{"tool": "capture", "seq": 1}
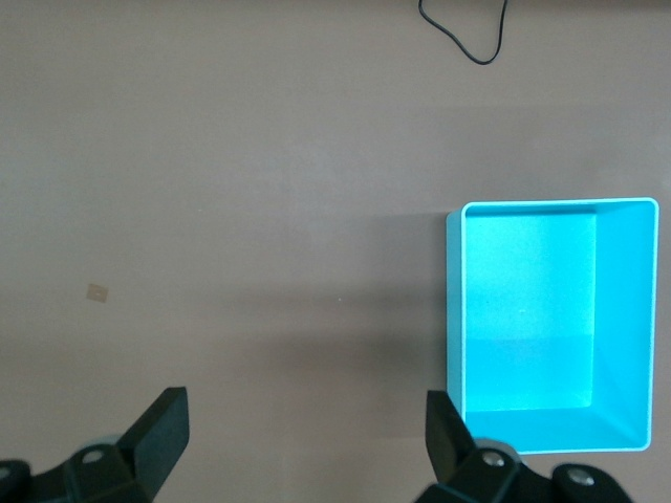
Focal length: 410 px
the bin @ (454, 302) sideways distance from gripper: Right by 6.7 inches
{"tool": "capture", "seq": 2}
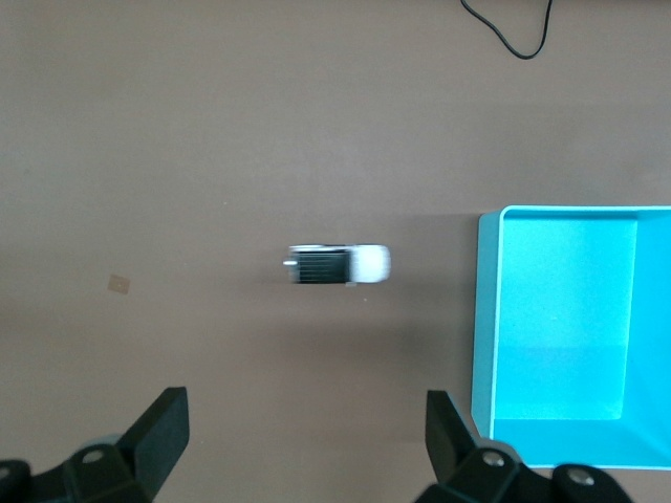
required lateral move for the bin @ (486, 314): Right
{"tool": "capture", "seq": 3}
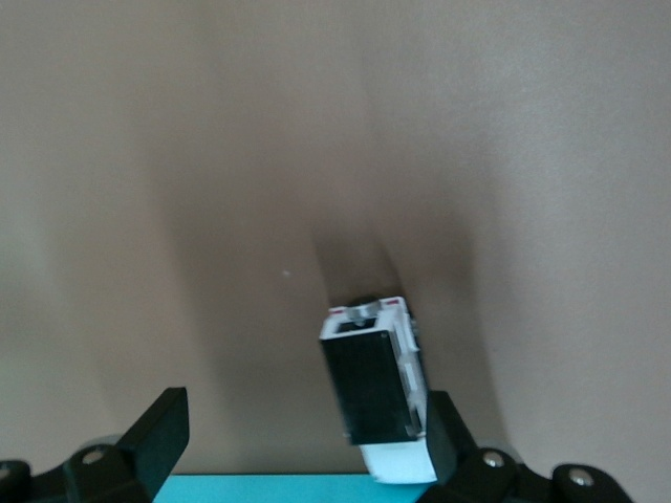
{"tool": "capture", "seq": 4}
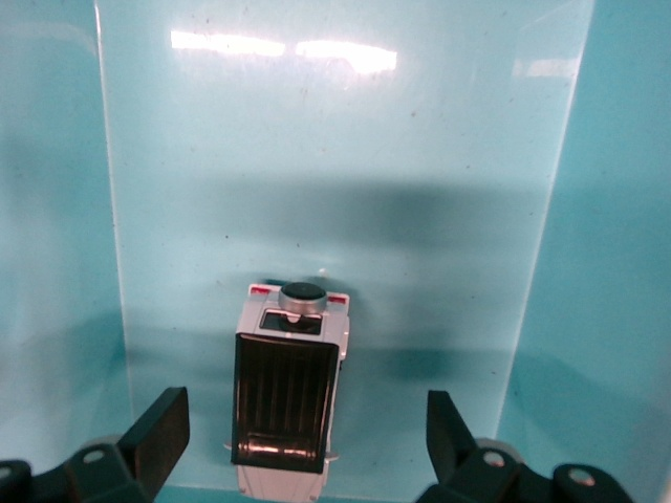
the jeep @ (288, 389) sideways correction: Left by 0.4 inches
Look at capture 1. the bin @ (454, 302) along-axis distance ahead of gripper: 14.8 inches
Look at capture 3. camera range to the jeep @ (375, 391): 8.9 inches
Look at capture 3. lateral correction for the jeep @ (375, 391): Right by 1.3 inches
